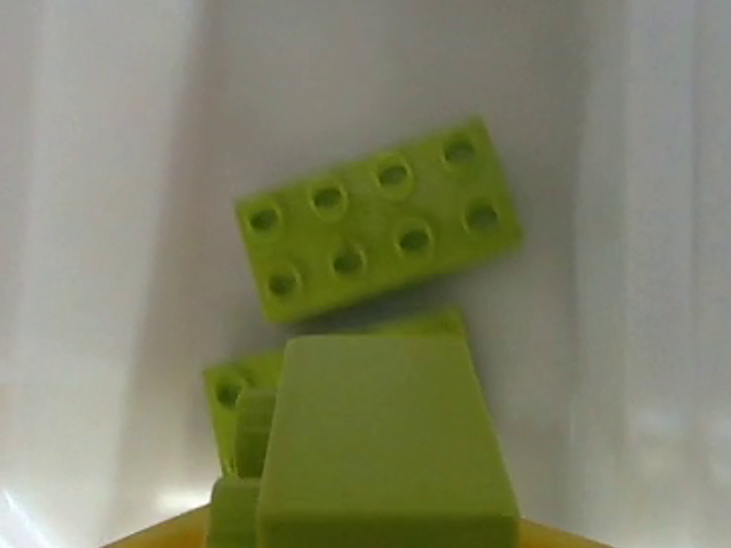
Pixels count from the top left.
**Question:** Would a camera move just long enough to touch the long green brick located at <381, 218> be too short to touch the lime green brick located at <381, 504>?
**Answer:** No

**Question:** Imagine walking toward the camera from a point far beyond both objects along its line of sight. Which would you reach first, the lime green brick located at <381, 504> or the long green brick located at <381, 218>?
**Answer:** The long green brick

**Question:** If the picture loses rows of pixels from its top, does the long green brick located at <381, 218> outlast the lime green brick located at <381, 504>?
**Answer:** No

